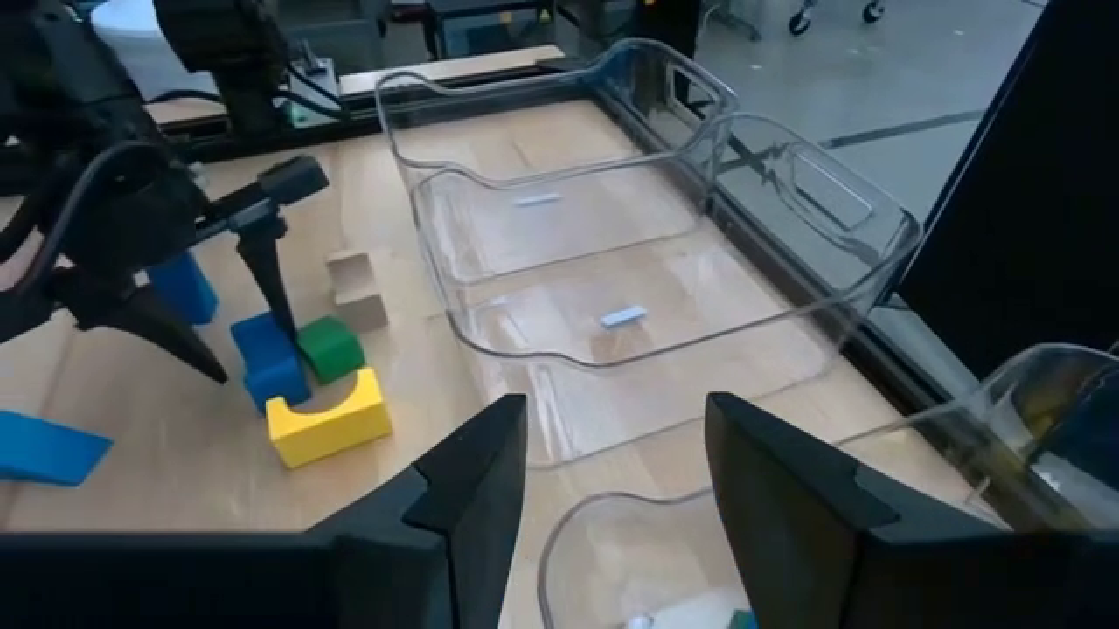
1. Which way, right or left, should the green block at x=327, y=343 be shifted to be centred horizontally in the image?
Right
2. Across the image, toward the green block at x=327, y=343, which way does the blue block at x=53, y=453 need to go? Left or right?
Right
3. Hey, quick question: would the green block at x=327, y=343 be too wide for the gripper if the fingers open to 3 inches?
No
4. The green block at x=327, y=343 stays where it is. Does the blue block at x=53, y=453 need to move up or down in the image to get there?
Up
